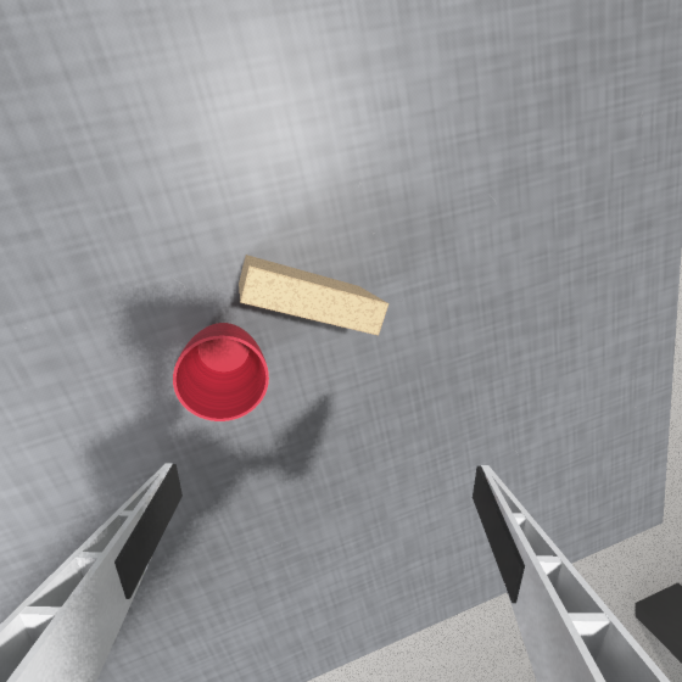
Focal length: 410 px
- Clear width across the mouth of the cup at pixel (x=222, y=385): 4.7 cm
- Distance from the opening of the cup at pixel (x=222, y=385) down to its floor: 5.4 cm
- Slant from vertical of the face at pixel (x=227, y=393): 8°
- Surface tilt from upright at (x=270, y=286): 90°
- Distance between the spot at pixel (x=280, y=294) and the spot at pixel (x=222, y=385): 8.6 cm
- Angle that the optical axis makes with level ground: 67°
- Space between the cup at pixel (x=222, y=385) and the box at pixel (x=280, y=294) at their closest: 1.9 cm
